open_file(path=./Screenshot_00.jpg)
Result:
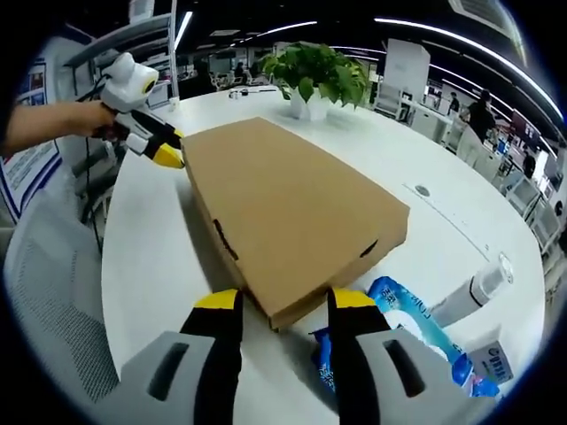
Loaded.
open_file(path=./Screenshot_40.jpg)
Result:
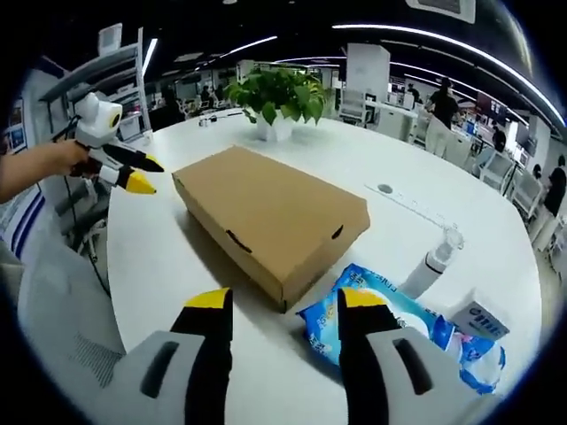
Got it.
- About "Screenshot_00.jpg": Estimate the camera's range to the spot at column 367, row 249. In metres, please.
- 0.113 meters.
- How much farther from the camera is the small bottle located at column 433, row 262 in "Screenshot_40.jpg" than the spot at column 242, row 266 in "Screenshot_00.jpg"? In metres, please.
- 0.040 meters.
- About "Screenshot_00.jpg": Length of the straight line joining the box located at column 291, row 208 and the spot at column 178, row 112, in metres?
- 1.037 meters.
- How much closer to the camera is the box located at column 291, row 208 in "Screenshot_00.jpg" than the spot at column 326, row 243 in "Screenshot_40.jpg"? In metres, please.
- 0.035 meters.
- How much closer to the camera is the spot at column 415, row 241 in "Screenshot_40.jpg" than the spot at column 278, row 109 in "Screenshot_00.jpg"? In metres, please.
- 0.439 meters.
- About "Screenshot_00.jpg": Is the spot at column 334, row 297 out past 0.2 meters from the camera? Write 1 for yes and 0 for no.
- 0
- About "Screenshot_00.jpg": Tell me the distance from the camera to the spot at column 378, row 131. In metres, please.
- 0.589 meters.
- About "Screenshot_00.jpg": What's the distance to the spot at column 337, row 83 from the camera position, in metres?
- 0.454 meters.
